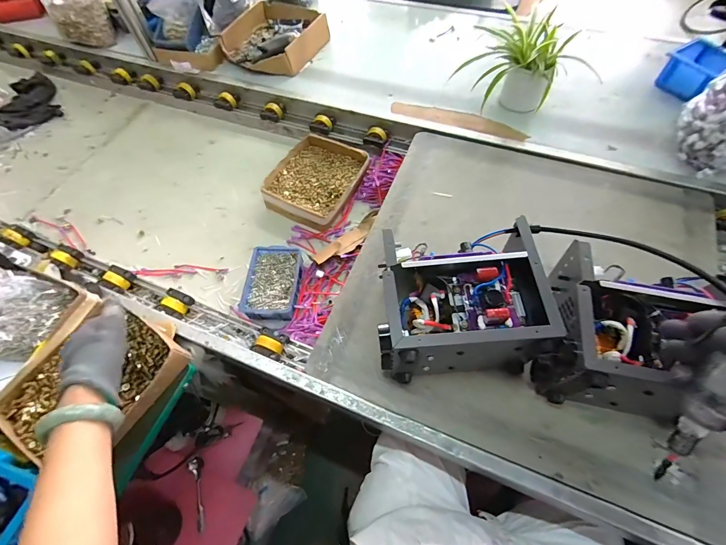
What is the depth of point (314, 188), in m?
0.798
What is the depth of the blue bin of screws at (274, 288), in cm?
69.3
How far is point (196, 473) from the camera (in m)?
0.790
